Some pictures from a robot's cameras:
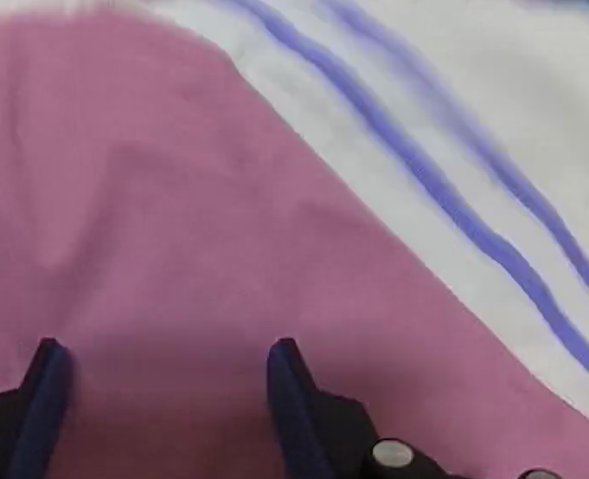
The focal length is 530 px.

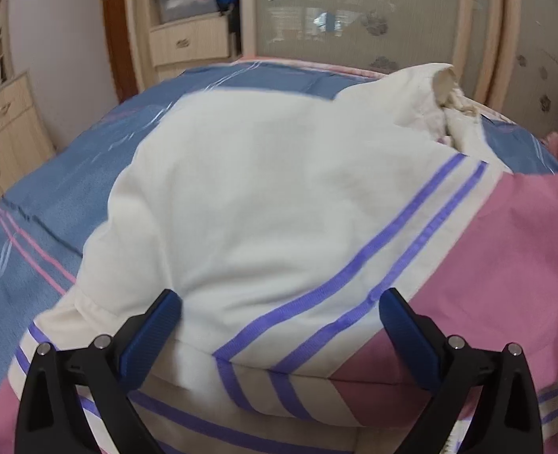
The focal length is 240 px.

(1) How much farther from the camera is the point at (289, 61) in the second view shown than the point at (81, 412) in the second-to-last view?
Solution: 23.2 inches
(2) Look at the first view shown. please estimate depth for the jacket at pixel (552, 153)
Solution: 7.4 inches
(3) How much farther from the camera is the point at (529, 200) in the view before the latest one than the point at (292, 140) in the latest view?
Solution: 1.5 inches
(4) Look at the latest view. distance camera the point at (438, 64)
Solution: 9.6 inches
